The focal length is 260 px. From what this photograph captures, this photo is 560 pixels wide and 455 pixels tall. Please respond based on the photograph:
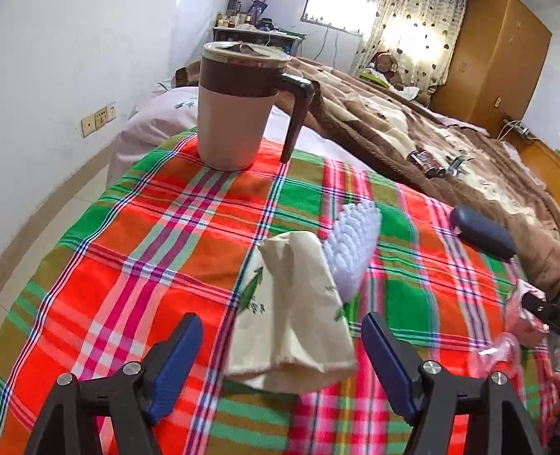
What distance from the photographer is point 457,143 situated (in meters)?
1.071

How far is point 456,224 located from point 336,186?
0.177 m

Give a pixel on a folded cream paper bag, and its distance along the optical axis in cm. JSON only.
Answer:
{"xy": [287, 314], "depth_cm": 13.7}

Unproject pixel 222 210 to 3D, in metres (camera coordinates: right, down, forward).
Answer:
(-0.051, -0.015, 0.226)

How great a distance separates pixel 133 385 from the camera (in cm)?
5.9

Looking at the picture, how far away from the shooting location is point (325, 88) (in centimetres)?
78.5

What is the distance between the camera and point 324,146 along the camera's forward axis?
534 mm

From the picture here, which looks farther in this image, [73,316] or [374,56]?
[374,56]

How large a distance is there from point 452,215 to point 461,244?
4.5 cm

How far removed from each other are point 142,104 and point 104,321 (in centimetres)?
64.5

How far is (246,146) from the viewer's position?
259 millimetres

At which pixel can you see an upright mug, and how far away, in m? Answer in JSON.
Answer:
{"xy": [237, 113], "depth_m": 0.226}

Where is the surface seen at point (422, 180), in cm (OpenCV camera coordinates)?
(31.0, -10.8, 49.5)

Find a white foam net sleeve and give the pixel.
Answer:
(352,247)

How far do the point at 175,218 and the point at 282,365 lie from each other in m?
0.149

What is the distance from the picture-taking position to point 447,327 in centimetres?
17.5

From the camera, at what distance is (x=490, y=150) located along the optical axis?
1198 mm

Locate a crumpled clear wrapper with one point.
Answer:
(500, 347)

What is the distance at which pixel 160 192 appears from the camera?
228 millimetres

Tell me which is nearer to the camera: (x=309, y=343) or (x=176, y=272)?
(x=309, y=343)

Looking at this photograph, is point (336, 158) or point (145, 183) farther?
point (336, 158)
